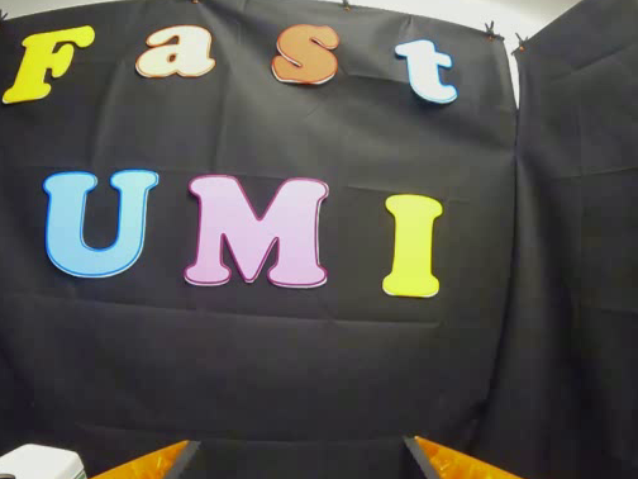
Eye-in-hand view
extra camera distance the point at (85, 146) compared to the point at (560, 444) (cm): 28
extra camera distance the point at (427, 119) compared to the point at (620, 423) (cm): 58
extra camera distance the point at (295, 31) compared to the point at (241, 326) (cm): 22
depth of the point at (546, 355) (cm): 92
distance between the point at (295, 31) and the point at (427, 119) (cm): 55
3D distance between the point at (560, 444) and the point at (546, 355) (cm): 27
